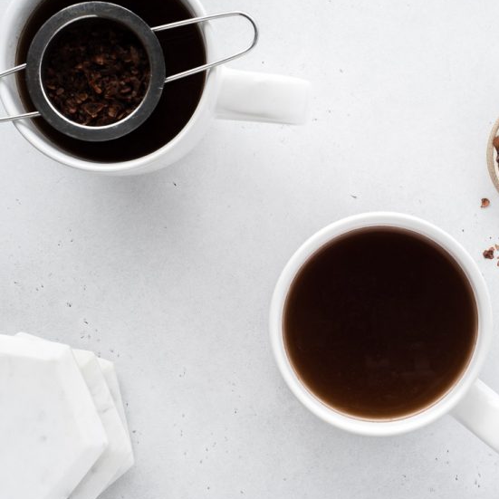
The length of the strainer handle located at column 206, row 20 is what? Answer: 3.9 cm.
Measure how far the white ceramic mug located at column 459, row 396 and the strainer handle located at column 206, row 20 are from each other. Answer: 17.9 cm.
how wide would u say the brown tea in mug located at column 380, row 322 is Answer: 8.0 cm.
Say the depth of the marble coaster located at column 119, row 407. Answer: 51.0 cm.
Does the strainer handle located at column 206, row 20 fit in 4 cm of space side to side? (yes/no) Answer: Yes.
